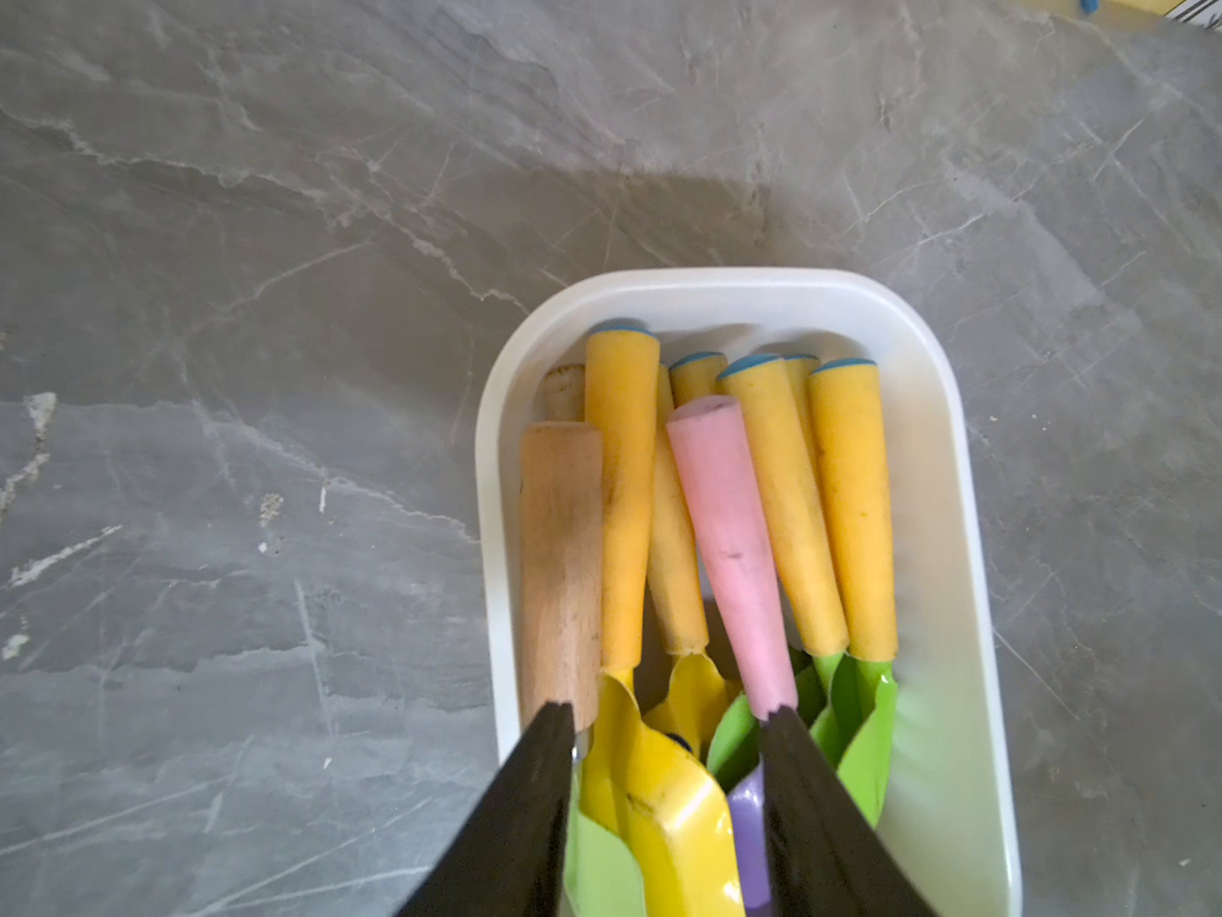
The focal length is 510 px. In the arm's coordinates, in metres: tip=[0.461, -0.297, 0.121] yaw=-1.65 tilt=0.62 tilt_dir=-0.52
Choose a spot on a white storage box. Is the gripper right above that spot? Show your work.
White storage box: pixel (732, 310)
Where the gripper would land: (602, 650)
Error right in the picture ≈ 0.044 m
Error up in the picture ≈ 0.098 m
Picture right, in the arm's axes = (cos(yaw), sin(yaw)) = (cos(-1.65), sin(-1.65)) = (-0.079, -0.997)
Picture up, in the arm's axes = (-sin(yaw), cos(yaw)) = (0.997, -0.079)
Move = error right · picture right + error up · picture up = 0.044 · (-0.079, -0.997) + 0.098 · (0.997, -0.079) = (0.094, -0.052) m
Goal = tip + move = (0.461, -0.297) + (0.094, -0.052) = (0.555, -0.349) m
Distance to move = √(0.094² + (-0.052)²) = 0.107 m
Lined up (within 0.02 m)? 0.107 ≥ 0.02, so no
